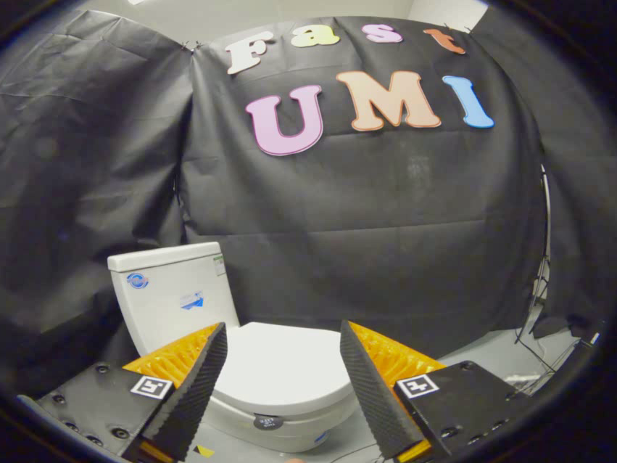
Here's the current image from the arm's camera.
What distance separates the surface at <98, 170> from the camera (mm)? 515 millimetres, roughly.
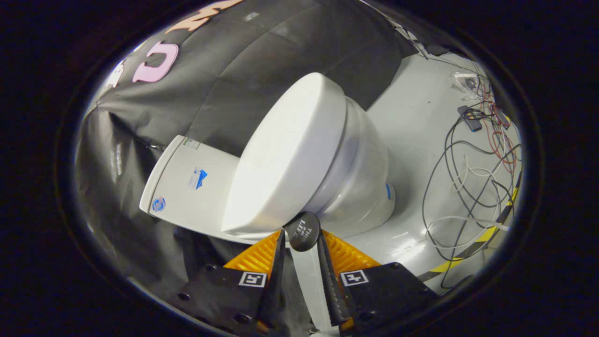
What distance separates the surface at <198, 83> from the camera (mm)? 353 millimetres, roughly.
